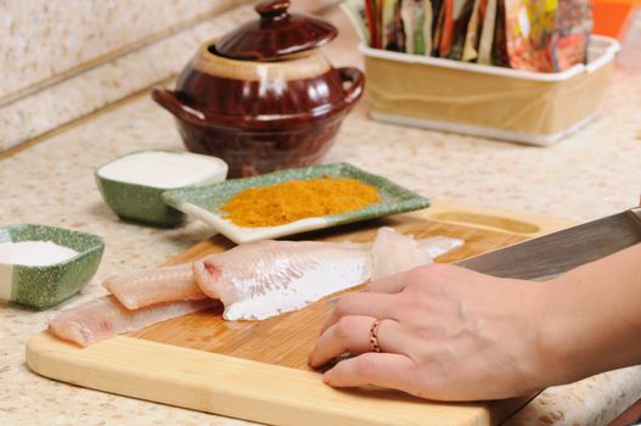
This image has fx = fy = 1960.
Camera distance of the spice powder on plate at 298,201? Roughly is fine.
Roughly 1.4 meters.
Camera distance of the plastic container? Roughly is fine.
Roughly 1.6 meters.
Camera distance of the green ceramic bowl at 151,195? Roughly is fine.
Roughly 1.4 meters.
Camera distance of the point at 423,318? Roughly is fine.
Roughly 1.2 meters.
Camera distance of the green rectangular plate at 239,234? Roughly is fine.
Roughly 1.4 meters.
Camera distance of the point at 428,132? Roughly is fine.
Roughly 1.7 meters.
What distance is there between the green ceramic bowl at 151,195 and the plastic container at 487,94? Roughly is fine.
About 0.3 meters, straight-line.
